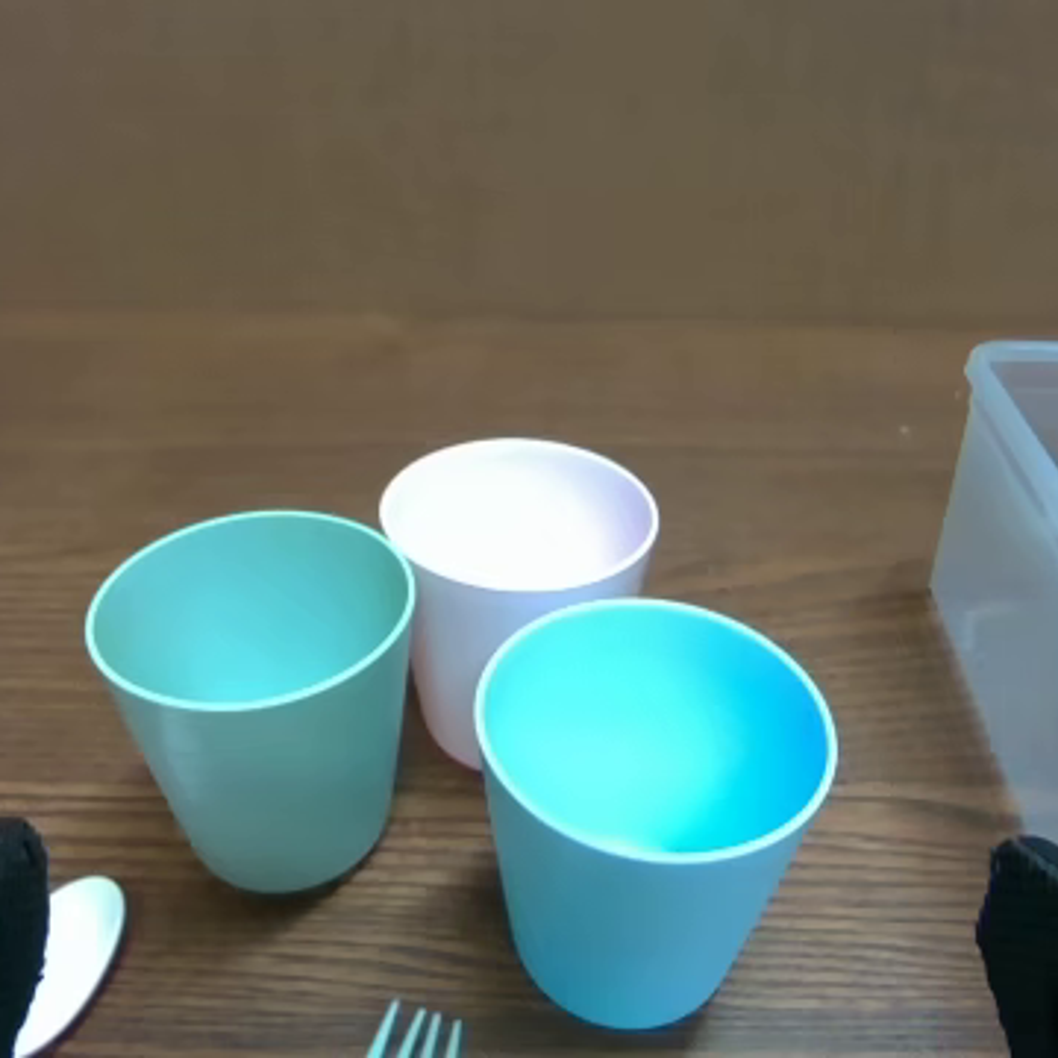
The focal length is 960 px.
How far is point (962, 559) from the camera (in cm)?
33.9
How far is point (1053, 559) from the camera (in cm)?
25.8
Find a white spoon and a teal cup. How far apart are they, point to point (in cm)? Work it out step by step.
White spoon: pixel (86, 900), depth ~ 25.1 cm
Teal cup: pixel (248, 618), depth ~ 27.4 cm
Gap across the image ~ 8.1 cm
Depth gap = 27.4 - 25.1 = 2.3 cm
Distance = sqrt(gap across the image**2 + depth gap**2) = sqrt(8.1**2 + 2.3**2) = 8.4 cm
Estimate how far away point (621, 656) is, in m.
0.24
